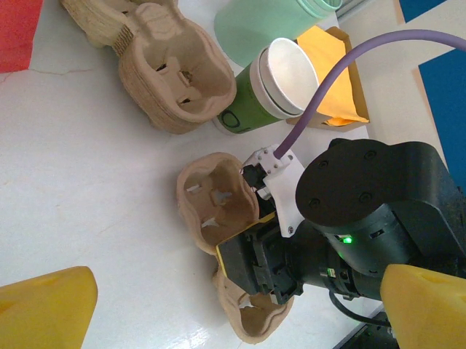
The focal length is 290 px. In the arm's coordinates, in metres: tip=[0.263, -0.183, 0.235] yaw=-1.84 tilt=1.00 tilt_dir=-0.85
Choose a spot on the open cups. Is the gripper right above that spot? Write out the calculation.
Open cups: pixel (280, 81)
Spot straight below the gripper: (78, 275)
Gap right in the image ≈ 0.144 m
Gap up in the image ≈ 0.200 m
Image right, in the arm's axes = (cos(yaw), sin(yaw)) = (cos(-1.84), sin(-1.84)) = (-0.266, -0.964)
Image up, in the arm's axes = (-sin(yaw), cos(yaw)) = (0.964, -0.266)
Move = gap right · image right + gap up · image up = 0.144 · (-0.266, -0.964) + 0.200 · (0.964, -0.266) = (0.154, -0.192) m
Target = tip + move = (0.263, -0.183) + (0.154, -0.192) = (0.417, -0.375) m
Distance to move = √(0.154² + (-0.192)²) = 0.246 m
Lined up (within 0.02 m)? 0.246 ≥ 0.02, so no
